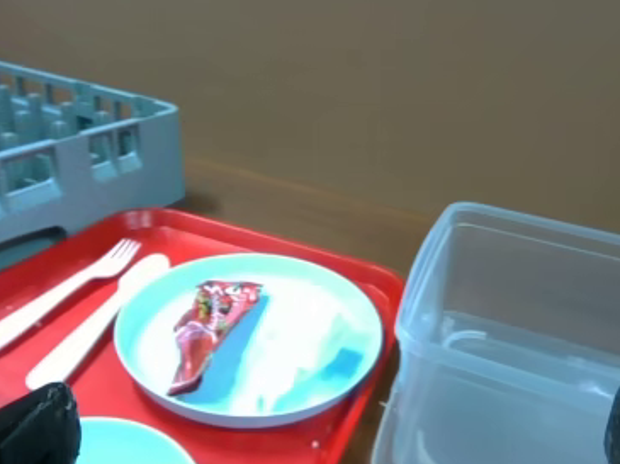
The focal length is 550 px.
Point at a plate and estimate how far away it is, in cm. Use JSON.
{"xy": [298, 354], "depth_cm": 38.8}
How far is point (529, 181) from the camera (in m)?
0.580
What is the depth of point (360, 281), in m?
0.481
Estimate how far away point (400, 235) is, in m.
0.580
